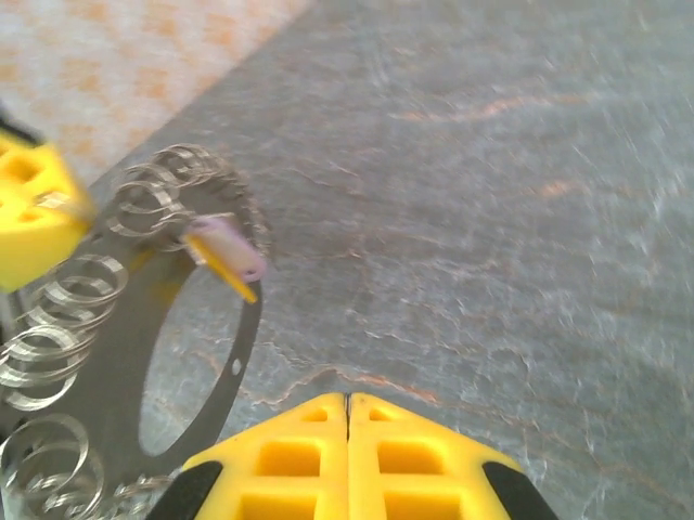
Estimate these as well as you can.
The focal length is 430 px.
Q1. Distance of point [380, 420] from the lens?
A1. roughly 8.1 cm

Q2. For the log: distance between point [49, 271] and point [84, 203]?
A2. roughly 2.8 cm

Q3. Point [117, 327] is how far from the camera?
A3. roughly 15.0 cm

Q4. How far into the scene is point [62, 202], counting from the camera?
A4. roughly 14.9 cm

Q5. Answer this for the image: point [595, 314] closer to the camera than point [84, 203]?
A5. no

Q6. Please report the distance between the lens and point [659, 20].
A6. roughly 35.9 cm

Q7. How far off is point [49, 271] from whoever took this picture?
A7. roughly 15.5 cm

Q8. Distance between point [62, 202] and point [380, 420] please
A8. roughly 13.8 cm

